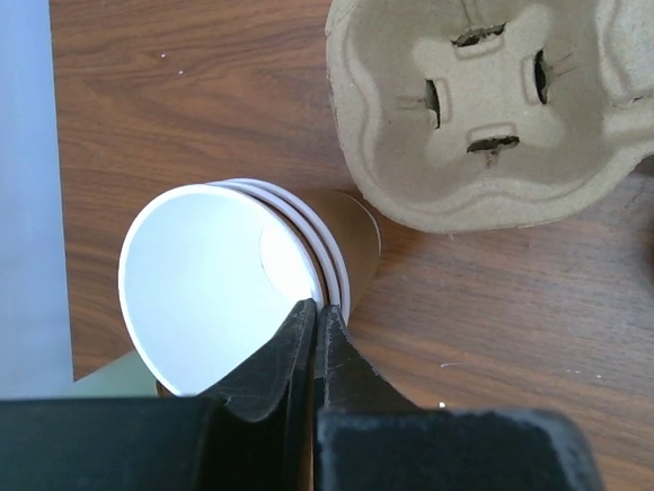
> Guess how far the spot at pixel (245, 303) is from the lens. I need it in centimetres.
19.5 centimeters.
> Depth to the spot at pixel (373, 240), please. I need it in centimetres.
22.7 centimeters.
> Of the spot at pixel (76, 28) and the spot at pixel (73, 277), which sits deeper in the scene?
The spot at pixel (73, 277).
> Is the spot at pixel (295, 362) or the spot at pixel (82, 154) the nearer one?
The spot at pixel (295, 362).
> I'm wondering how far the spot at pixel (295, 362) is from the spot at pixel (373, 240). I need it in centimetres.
14.0 centimeters.
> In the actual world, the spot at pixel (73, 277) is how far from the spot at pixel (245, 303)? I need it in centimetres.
23.8 centimeters.
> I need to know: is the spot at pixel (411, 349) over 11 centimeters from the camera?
Yes.
